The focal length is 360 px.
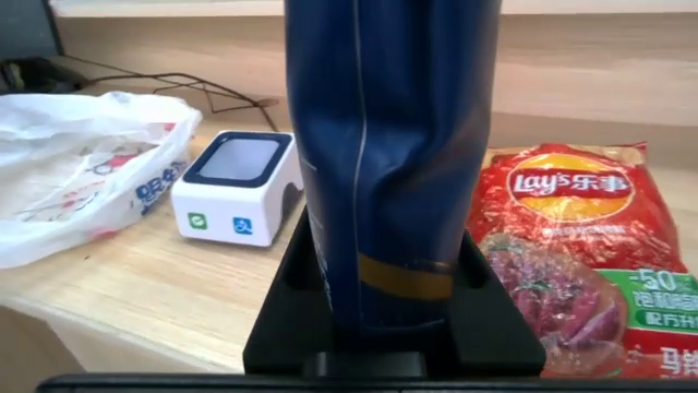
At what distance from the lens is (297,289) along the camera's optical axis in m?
0.081

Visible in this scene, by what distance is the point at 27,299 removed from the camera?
0.315 meters

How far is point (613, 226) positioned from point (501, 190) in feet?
0.247

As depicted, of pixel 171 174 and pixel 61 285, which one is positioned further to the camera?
pixel 171 174

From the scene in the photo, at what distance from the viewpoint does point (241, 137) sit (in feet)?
1.280

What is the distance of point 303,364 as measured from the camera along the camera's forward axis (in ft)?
0.210

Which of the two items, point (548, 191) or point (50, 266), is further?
point (50, 266)

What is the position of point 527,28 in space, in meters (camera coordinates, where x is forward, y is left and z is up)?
(0.489, -0.246, 0.234)

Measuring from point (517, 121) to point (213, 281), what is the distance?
47.3 centimetres

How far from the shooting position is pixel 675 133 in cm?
48.4

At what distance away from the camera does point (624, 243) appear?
0.744ft

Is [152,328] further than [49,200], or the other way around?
[49,200]

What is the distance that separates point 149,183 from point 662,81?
65.9 cm

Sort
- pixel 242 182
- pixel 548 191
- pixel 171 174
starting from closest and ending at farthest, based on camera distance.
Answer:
pixel 548 191
pixel 242 182
pixel 171 174

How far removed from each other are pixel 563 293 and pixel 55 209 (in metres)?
0.516

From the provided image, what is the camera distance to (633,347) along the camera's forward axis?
196 mm

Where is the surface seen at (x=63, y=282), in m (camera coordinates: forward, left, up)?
(0.329, 0.263, -0.077)

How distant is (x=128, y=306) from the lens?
0.303m

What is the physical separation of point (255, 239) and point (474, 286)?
0.272 m

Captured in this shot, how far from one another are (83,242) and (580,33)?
0.644 metres

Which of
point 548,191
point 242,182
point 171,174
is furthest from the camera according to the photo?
point 171,174

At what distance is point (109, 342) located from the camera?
28.4cm

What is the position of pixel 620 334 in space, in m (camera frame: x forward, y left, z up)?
(0.200, -0.152, -0.076)
